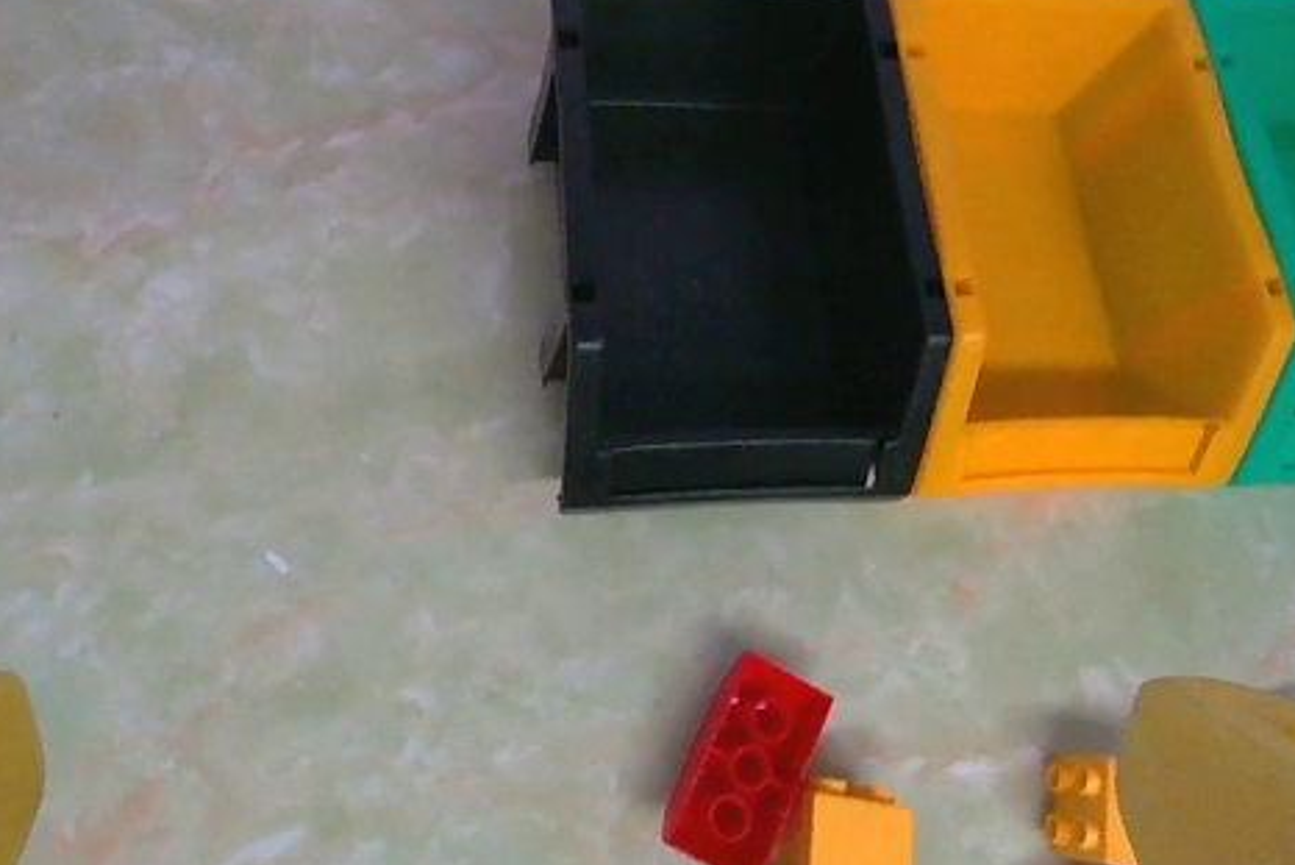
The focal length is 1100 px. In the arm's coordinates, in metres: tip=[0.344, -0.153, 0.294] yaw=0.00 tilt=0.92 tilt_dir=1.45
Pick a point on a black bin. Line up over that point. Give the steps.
Black bin: at (732, 240)
Spot straight below the gripper: (442, 749)
Error right in the image ≈ 0.101 m
Error up in the image ≈ 0.188 m
Image right, in the arm's axes = (cos(yaw), sin(yaw)) = (cos(0.00), sin(0.00)) = (1.000, 0.000)
Image up, in the arm's axes = (-sin(yaw), cos(yaw)) = (0.000, 1.000)
Move = error right * image right + error up * image up = 0.101 * (1.000, 0.000) + 0.188 * (0.000, 1.000) = (0.101, 0.188) m
Target = tip + move = (0.344, -0.153) + (0.101, 0.188) = (0.445, 0.035) m
Distance to move = sqrt(0.101^2 + 0.188^2) = 0.213 m
Lined up before the move (within 0.02 m)? 0.213 >= 0.02, so no
